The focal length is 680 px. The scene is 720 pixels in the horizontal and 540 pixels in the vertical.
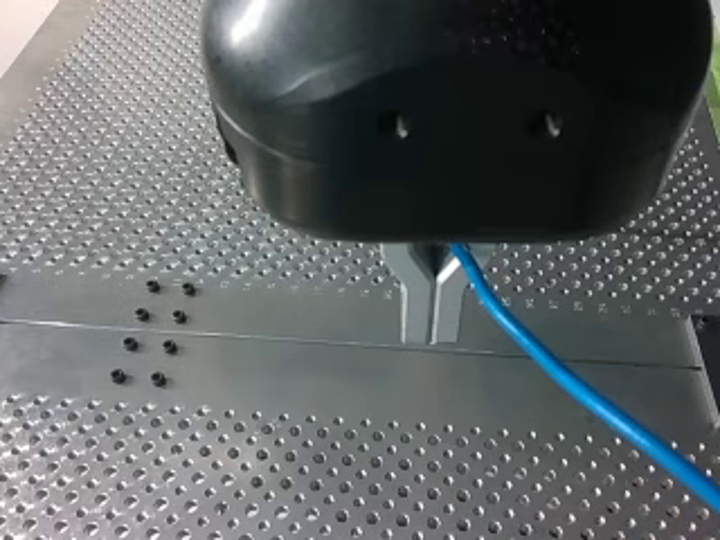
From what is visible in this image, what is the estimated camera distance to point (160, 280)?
587 millimetres

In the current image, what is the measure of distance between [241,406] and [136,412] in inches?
2.98

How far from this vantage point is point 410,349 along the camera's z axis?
0.537 metres

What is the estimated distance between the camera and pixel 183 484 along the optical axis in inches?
18.22

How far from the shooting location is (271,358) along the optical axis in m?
0.532

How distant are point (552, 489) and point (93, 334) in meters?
0.367

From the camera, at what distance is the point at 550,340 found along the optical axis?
0.544m

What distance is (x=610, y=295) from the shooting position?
1.892 ft

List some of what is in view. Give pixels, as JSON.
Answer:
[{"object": "rounded black housing", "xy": [460, 115]}]

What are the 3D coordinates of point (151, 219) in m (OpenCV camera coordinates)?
(-0.191, -0.046, 0.638)

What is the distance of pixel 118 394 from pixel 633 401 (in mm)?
384

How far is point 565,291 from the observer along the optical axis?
0.579 m

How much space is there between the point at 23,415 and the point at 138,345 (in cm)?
9.2

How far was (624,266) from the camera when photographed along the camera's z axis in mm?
599

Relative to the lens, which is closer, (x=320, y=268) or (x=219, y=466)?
(x=219, y=466)

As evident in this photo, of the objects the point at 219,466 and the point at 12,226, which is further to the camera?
the point at 12,226

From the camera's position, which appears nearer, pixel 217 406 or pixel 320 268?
pixel 217 406

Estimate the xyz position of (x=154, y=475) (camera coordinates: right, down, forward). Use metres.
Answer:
(-0.140, 0.140, 0.467)
